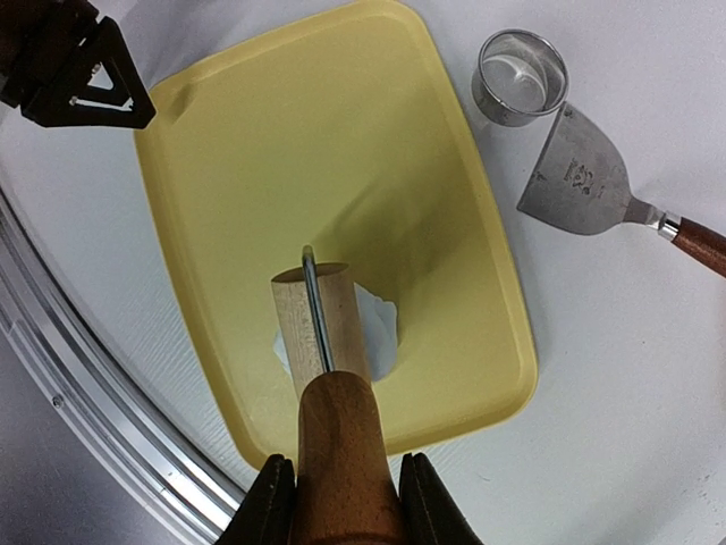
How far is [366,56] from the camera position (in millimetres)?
238

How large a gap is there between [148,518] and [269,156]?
0.33 m

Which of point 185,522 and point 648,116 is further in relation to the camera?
point 185,522

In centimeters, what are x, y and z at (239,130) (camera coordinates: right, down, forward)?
(-7.9, -9.8, 24.8)

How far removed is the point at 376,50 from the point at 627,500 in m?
0.43

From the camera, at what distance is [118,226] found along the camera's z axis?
261 mm

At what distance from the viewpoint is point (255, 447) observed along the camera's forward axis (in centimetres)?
26.6

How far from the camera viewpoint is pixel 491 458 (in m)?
0.26

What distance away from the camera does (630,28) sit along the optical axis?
221 mm

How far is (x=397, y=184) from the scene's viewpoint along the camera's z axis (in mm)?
245

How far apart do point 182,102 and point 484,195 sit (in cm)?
22.4

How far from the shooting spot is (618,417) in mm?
250

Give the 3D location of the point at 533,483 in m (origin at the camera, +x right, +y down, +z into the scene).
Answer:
(0.143, 0.167, 0.259)

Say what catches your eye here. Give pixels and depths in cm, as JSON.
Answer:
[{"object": "wooden roller", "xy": [289, 325], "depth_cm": 17.5}, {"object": "yellow board", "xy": [340, 170], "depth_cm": 24.6}, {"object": "dough", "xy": [382, 332], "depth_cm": 21.6}]

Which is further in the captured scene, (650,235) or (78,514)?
(78,514)

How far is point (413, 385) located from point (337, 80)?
21.3 centimetres

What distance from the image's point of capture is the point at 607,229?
238mm
